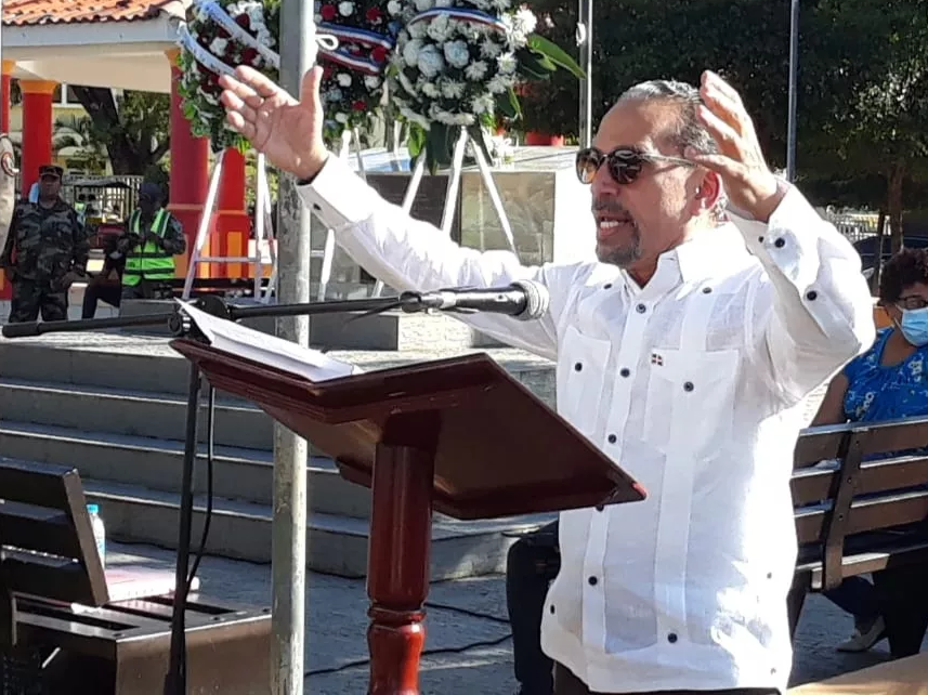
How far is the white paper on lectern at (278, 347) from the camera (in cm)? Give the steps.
Edge pixels: (177, 303), (362, 371)
Real size parallel to the image plane ≈ 28.0 cm
Size in the image = sqrt((362 - 177)^2 + (371 - 303)^2) = 197 px
Focal length ≈ 1640 px
Depth = focal length * real size / size in the image = 1640 * 28.0 / 197 = 233.1 cm
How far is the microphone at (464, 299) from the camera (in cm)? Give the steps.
Edge pixels: (399, 300), (548, 300)
Real size parallel to the image plane ≈ 22.9 cm
Size in the image = 548 - 399 = 149 px
Depth = focal length * real size / size in the image = 1640 * 22.9 / 149 = 252.1 cm
